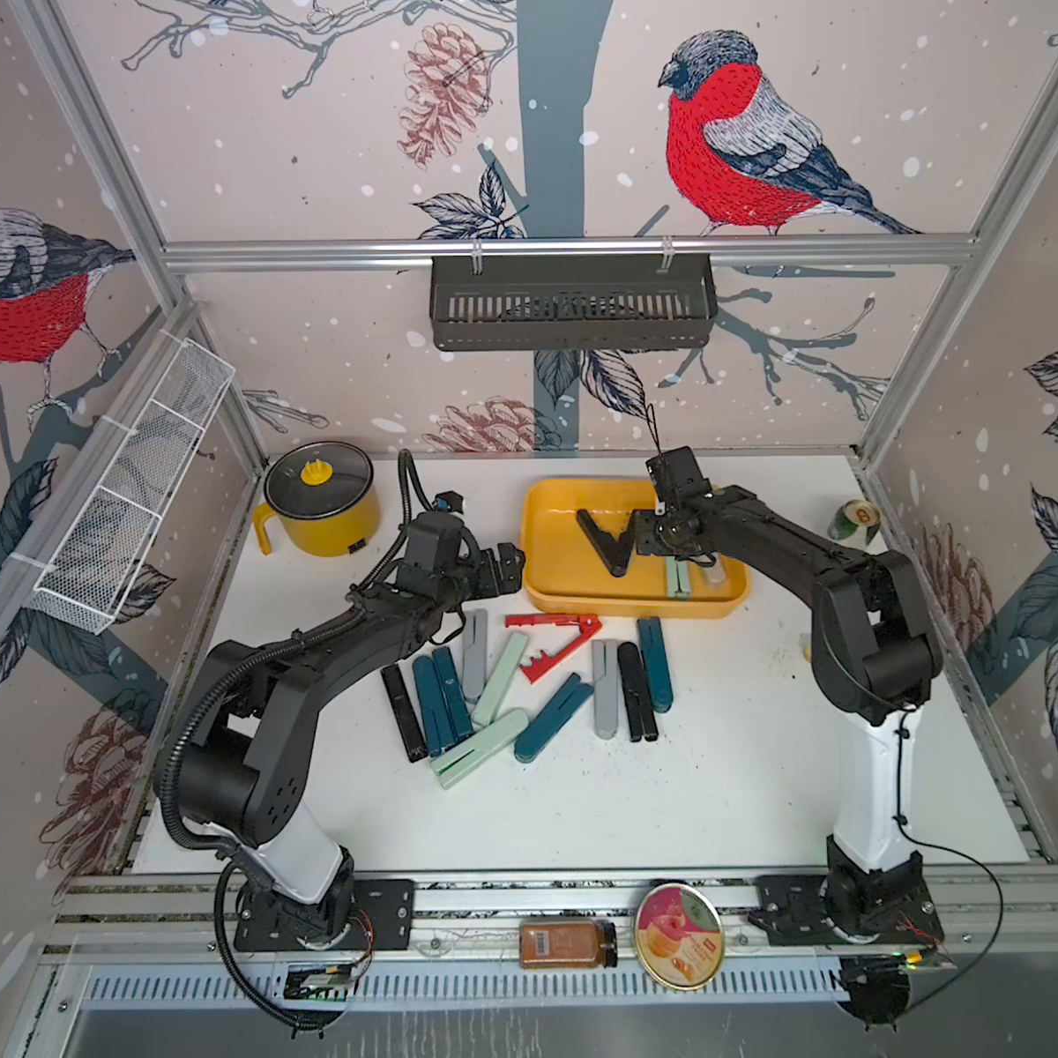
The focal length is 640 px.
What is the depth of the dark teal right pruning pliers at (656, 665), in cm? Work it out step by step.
Opposite edges: (647, 618), (664, 712)
Real span ≈ 14.1 cm
Span in pixels = sqrt((664 - 647)^2 + (712 - 618)^2) = 96 px
Distance from the camera = focal length * real span / span in pixels = 640 * 14.1 / 96 = 94.0 cm
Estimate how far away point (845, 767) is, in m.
0.628
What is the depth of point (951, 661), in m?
1.001
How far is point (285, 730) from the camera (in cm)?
46.8
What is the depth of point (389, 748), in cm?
87.9
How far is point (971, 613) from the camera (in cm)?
98.1
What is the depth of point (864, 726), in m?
0.574
